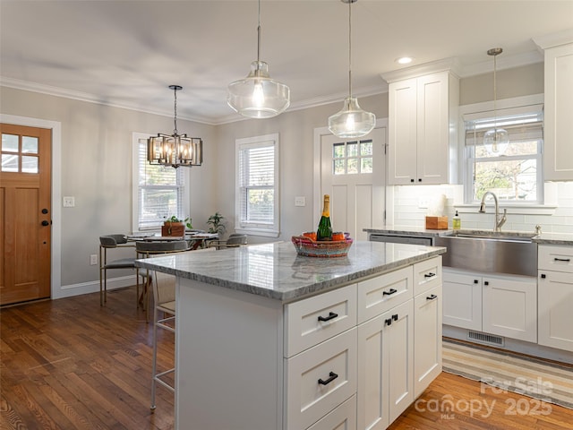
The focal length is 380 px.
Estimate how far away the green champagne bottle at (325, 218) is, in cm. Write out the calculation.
Opposite edges: (324, 194), (324, 241)
True size ≈ 25.8 cm
Size in pixels = 241 − 194 = 47 px
Depth = focal length × true size ÷ size in pixels = 380 × 25.8 ÷ 47 = 208.6 cm
